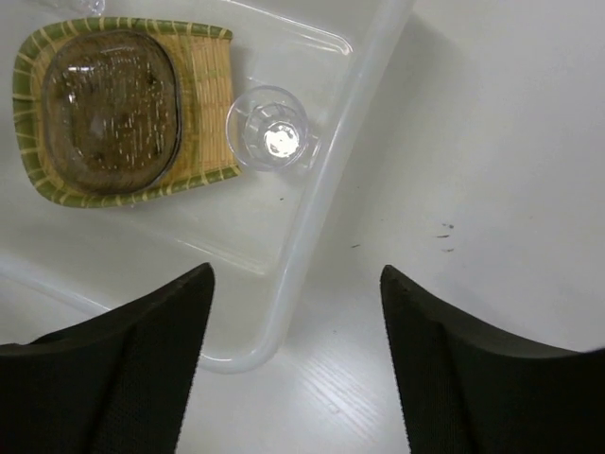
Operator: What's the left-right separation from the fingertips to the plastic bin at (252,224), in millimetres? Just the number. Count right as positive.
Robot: -52
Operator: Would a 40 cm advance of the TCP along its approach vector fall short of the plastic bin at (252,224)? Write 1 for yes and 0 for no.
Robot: 0
